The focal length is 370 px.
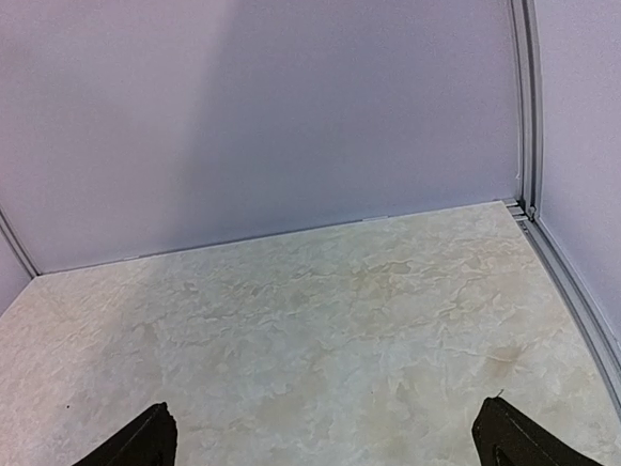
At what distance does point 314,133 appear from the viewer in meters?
0.547

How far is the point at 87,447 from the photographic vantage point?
0.323 meters

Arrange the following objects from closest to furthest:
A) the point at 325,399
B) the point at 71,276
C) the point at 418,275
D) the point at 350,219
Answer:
the point at 325,399 → the point at 418,275 → the point at 350,219 → the point at 71,276

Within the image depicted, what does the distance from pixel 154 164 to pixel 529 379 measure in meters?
0.640

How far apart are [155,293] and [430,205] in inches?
18.98

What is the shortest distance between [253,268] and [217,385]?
8.41 inches

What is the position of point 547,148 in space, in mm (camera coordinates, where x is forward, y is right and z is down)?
(454, 352, -129)

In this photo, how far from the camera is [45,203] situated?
0.691 m

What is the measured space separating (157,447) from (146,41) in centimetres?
59.0

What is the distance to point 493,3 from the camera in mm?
403

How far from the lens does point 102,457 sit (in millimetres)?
61

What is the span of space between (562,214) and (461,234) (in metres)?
0.157

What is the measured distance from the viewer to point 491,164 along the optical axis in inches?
20.98

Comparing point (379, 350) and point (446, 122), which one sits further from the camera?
point (446, 122)

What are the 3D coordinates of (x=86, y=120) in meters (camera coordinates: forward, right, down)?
(0.573, -0.420, -0.211)

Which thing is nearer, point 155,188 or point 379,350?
point 379,350

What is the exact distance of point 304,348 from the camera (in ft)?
1.284

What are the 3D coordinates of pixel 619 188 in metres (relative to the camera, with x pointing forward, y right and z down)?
(0.279, 0.317, -0.048)

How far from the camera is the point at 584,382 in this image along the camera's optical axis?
250 millimetres

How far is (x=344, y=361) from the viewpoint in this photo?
362 millimetres

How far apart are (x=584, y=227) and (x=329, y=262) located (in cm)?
35.3

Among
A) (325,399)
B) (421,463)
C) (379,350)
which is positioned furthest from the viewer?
(379,350)
